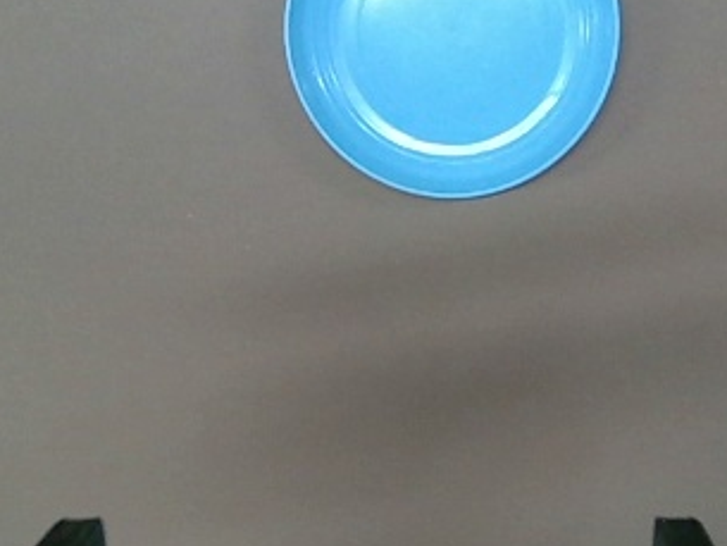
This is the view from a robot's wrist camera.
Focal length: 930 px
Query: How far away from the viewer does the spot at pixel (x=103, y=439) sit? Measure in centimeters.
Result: Depth: 65.7 cm.
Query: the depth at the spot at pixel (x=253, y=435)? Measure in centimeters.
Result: The camera is 64.2 cm from the spot at pixel (x=253, y=435).
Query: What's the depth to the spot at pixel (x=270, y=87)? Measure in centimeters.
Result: Around 57.8 cm.
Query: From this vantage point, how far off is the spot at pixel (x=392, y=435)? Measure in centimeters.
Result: I'd estimate 63.0 cm.
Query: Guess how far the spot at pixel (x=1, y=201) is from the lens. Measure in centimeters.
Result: Close to 62.1 cm.
